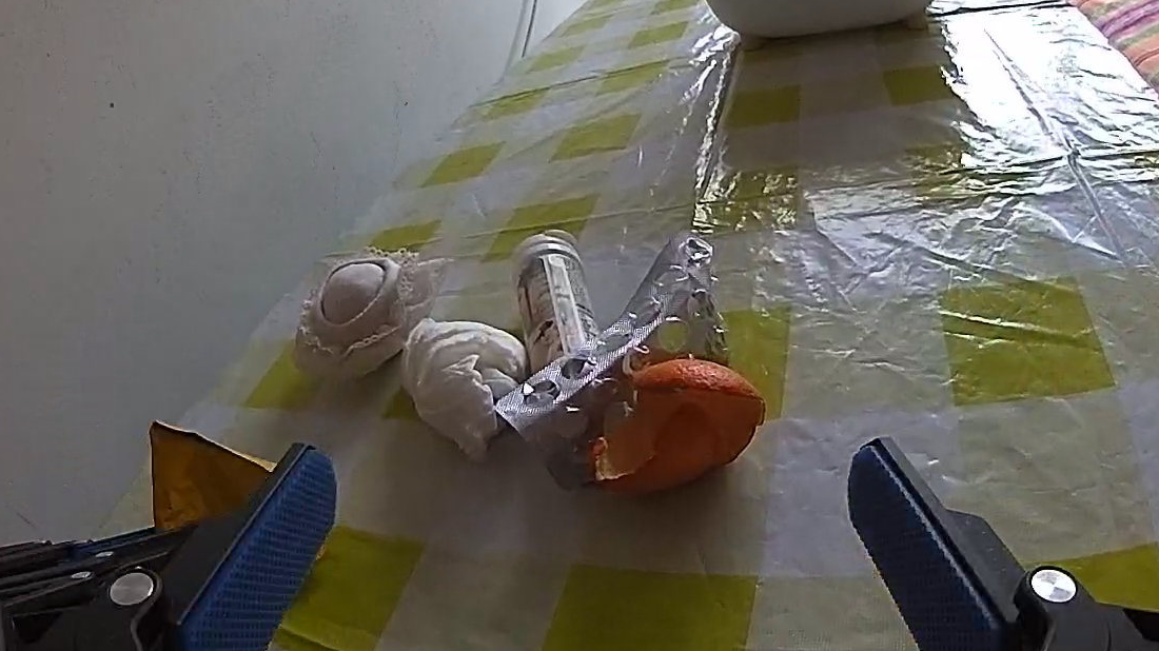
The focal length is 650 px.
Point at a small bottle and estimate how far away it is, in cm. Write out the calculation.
Position in the image: (550, 291)
Edges: (517, 307), (588, 293)
Span in the image = sqrt((588 - 517)^2 + (307 - 293)^2) = 72 px
True span ≈ 2.9 cm
Distance from the camera = focal length * true span / span in the image = 650 * 2.9 / 72 = 26.2 cm
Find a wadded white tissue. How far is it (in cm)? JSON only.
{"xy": [460, 380], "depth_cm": 21.2}
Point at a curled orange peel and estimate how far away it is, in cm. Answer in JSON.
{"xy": [676, 422], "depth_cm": 18.0}
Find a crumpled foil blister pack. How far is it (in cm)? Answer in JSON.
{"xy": [619, 354], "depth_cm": 20.6}
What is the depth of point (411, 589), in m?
0.19
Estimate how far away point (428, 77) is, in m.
0.89
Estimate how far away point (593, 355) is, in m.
0.21
